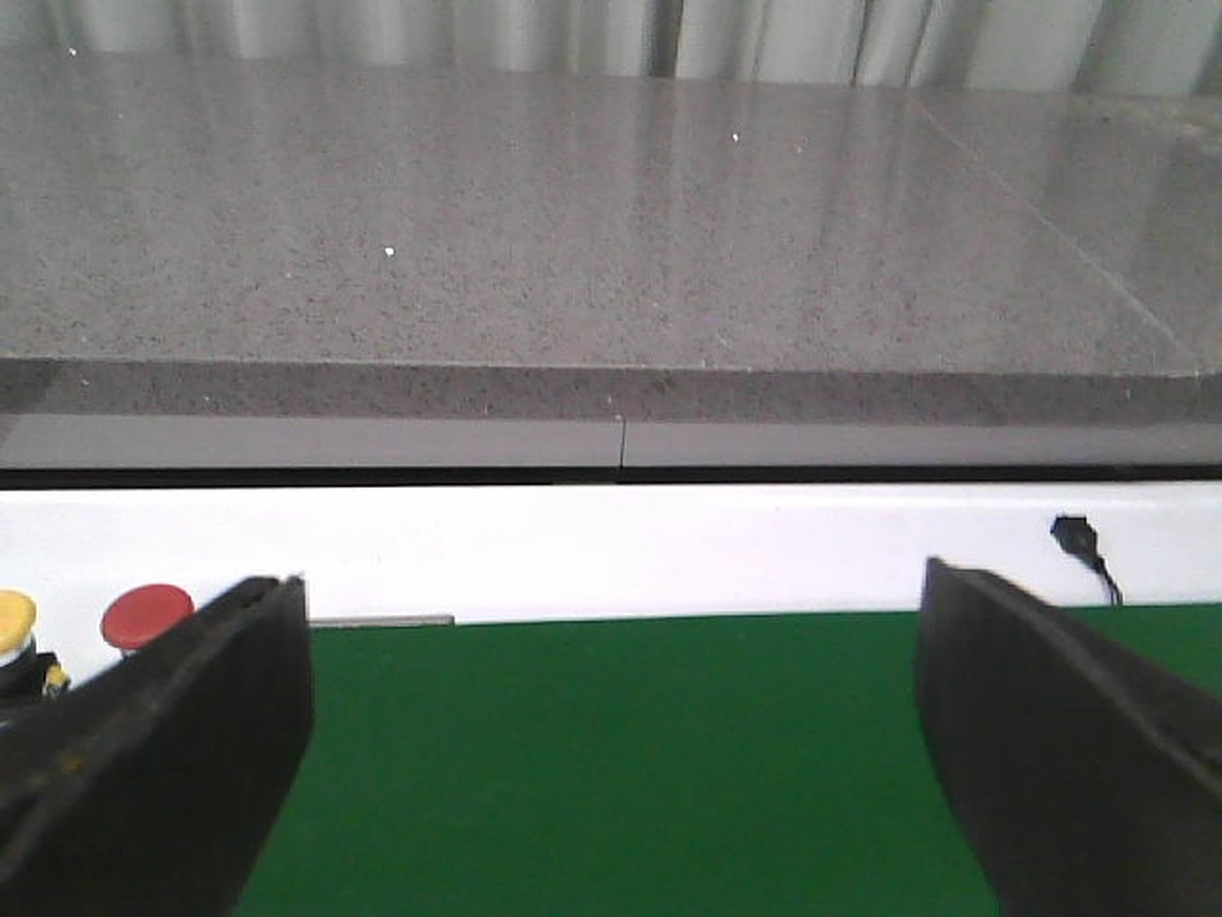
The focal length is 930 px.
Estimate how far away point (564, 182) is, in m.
0.814
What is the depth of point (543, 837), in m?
0.353
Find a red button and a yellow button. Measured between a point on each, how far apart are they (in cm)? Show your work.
Red button: pixel (142, 612), depth ≈ 42.6 cm
Yellow button: pixel (20, 610), depth ≈ 42.4 cm
Offset in the image plane ≈ 5.4 cm
Depth offset = 42.6 - 42.4 = 0.2 cm
Distance = √(offset in the image plane² + depth offset²) = √(5.4² + 0.2²) = 5.4 cm
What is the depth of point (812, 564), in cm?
58.3
